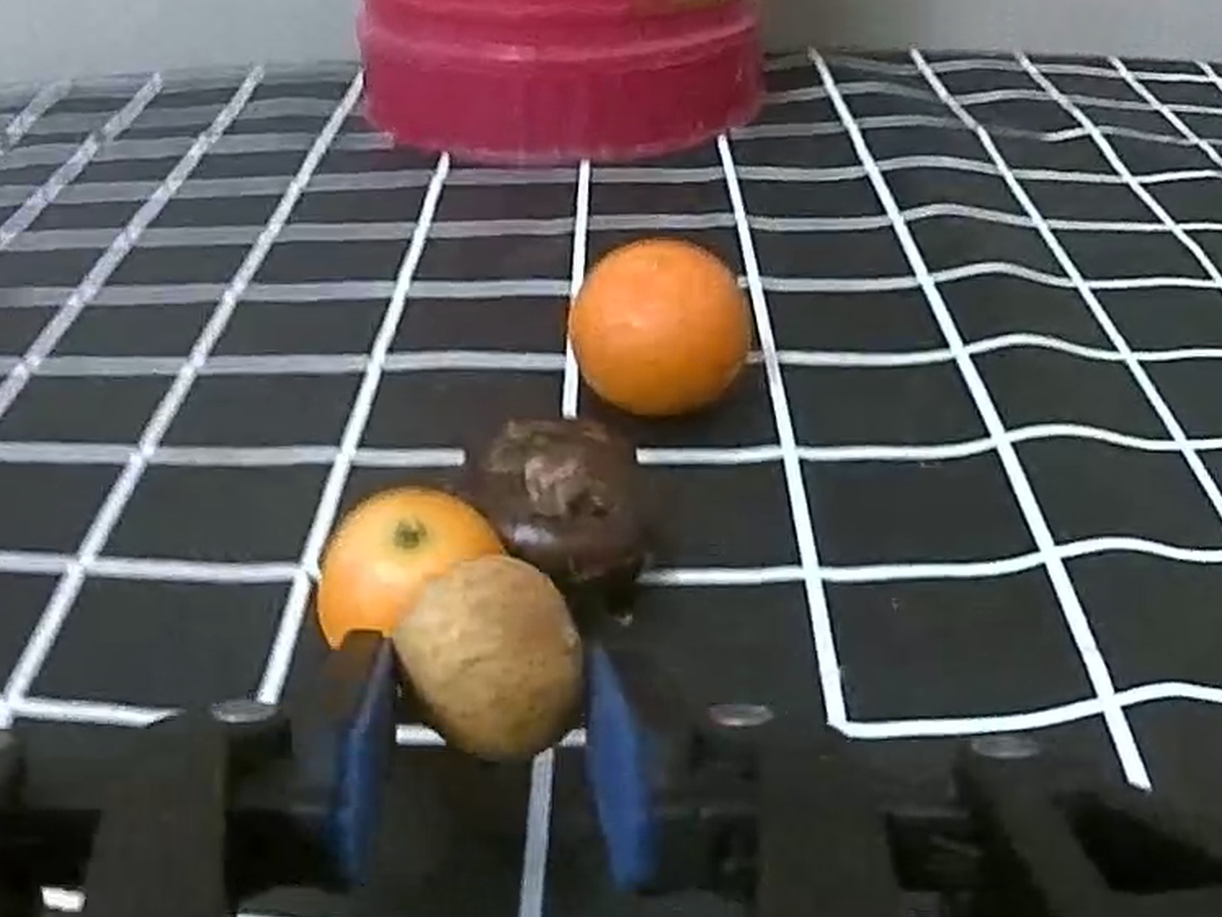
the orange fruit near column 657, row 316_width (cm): 3.7
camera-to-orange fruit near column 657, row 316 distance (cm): 23.9
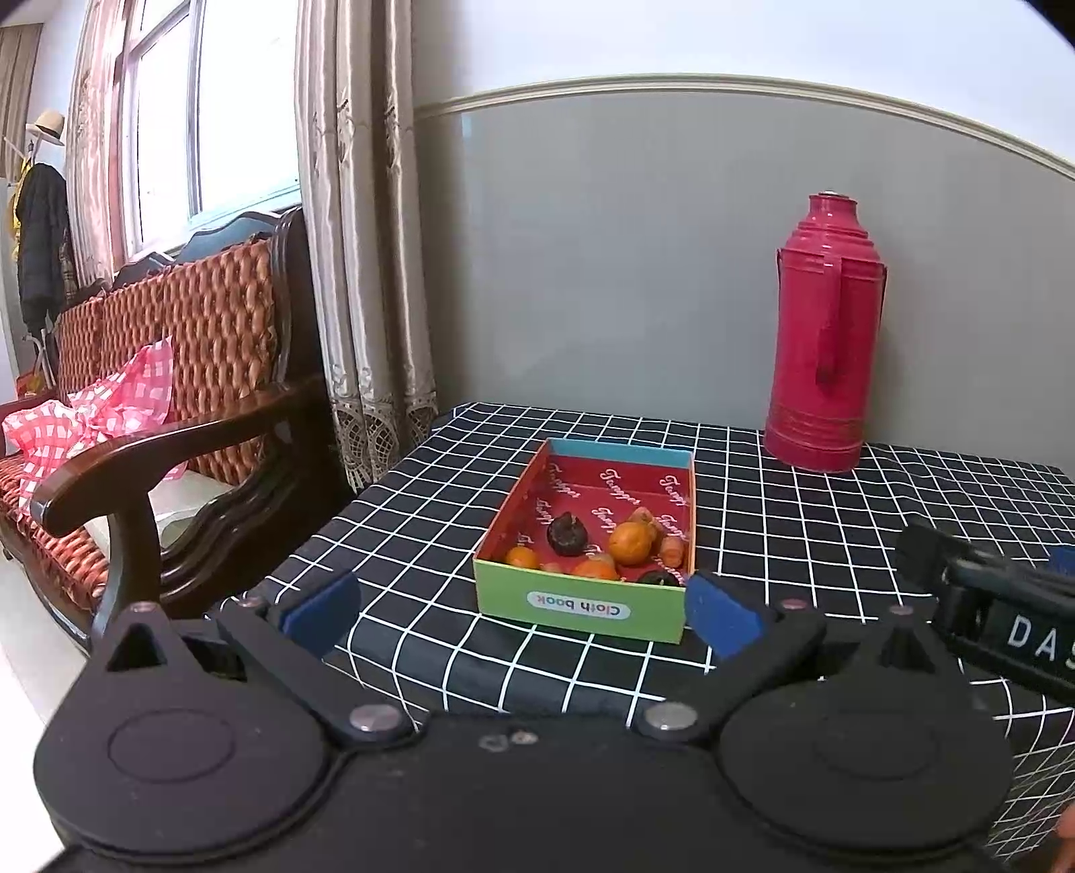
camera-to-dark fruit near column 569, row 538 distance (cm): 44.4
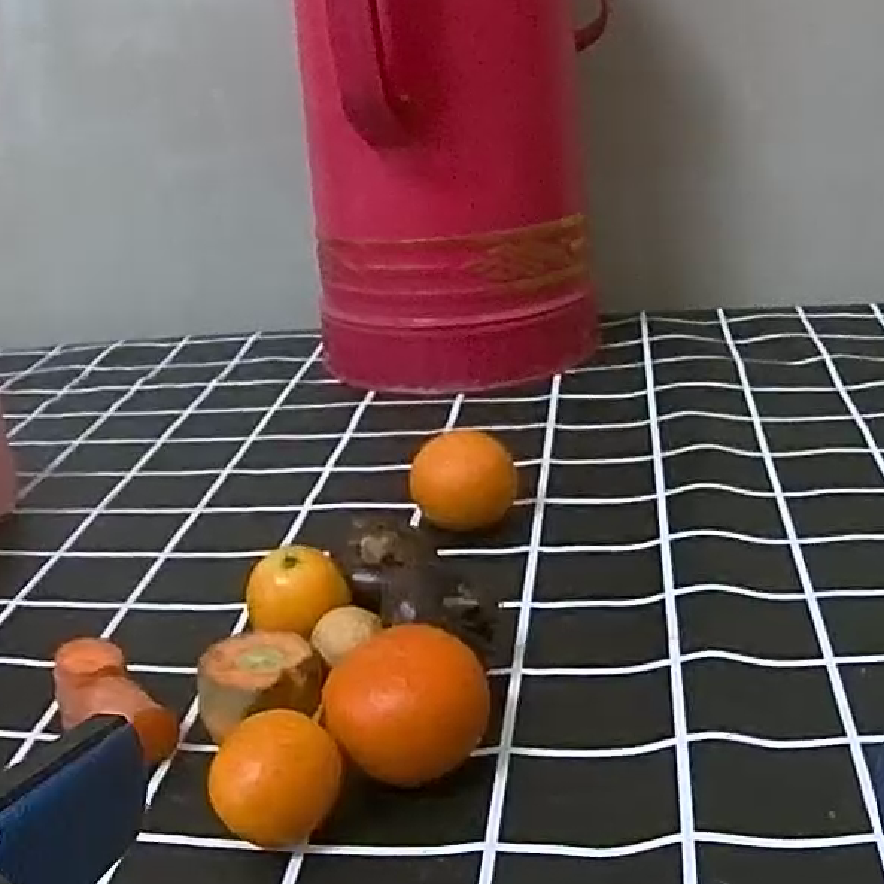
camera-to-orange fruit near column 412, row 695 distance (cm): 25.3
